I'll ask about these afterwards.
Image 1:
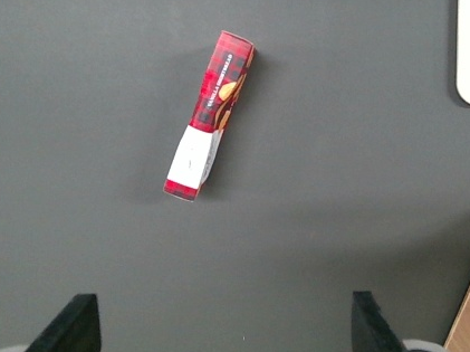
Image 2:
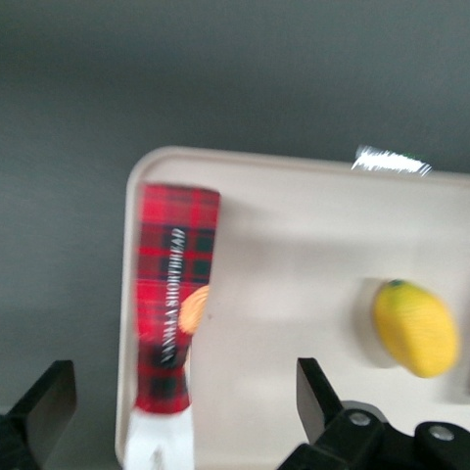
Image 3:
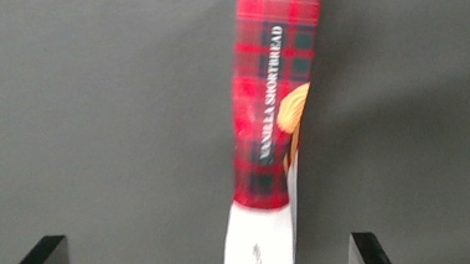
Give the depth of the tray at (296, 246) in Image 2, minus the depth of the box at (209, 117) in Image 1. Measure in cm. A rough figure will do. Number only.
-21
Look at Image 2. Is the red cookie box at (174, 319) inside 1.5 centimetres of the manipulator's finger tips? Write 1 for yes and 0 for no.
0
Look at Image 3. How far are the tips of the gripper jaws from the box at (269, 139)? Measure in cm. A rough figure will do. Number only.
9
